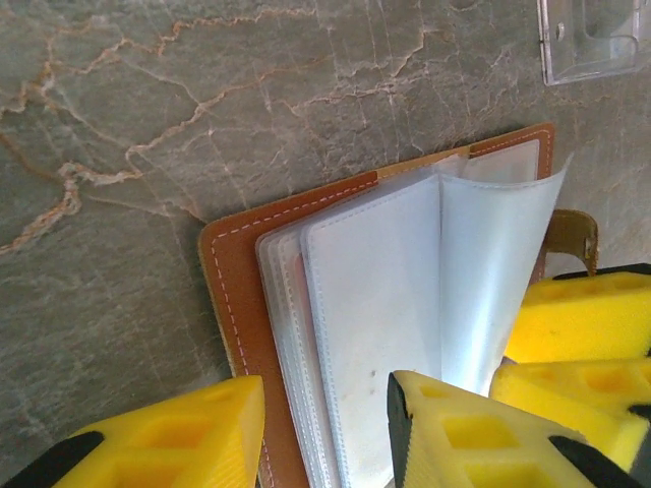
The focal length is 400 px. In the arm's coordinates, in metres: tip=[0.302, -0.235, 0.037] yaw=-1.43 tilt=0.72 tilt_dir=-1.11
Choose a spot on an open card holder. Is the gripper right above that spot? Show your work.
Open card holder: at (239, 295)
Where the gripper would land: (300, 375)
Offset right in the image ~ -0.013 m
Offset up in the image ~ 0.023 m
Image right, in the arm's axes = (cos(yaw), sin(yaw)) = (cos(-1.43), sin(-1.43)) = (0.140, -0.990)
Image up, in the arm's axes = (-sin(yaw), cos(yaw)) = (0.990, 0.140)
Move = offset right * image right + offset up * image up = -0.013 * (0.140, -0.990) + 0.023 * (0.990, 0.140) = (0.021, 0.016) m
New position = tip + move = (0.302, -0.235) + (0.021, 0.016) = (0.323, -0.219) m
Distance to move = sqrt(0.021**2 + 0.016**2) = 0.026 m
Lined up (within 0.02 m)? 0.026 >= 0.02, so no
